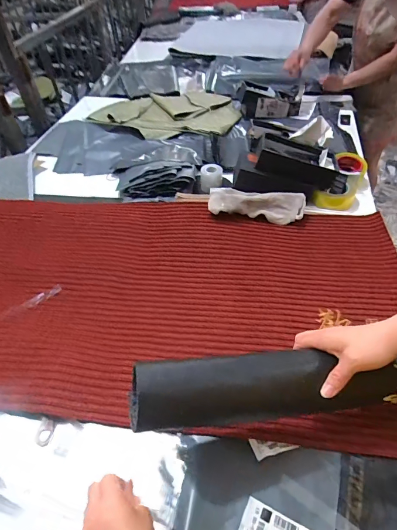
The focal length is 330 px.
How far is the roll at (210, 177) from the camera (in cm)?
102.3
